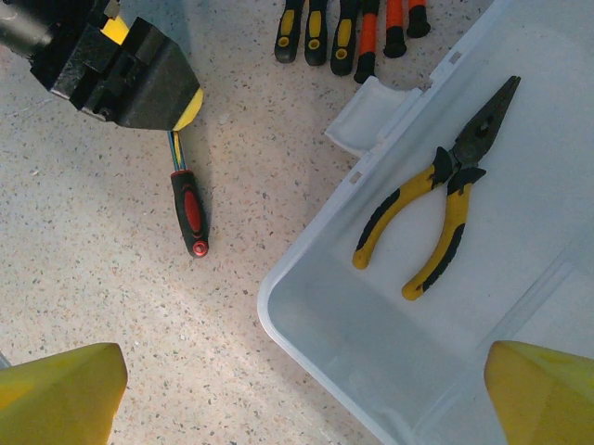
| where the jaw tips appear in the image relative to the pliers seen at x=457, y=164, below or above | Below. |
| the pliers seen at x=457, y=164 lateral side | Right. |
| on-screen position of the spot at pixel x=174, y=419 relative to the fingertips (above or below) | Below. |
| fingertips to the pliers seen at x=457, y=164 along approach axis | 0.16 m. |
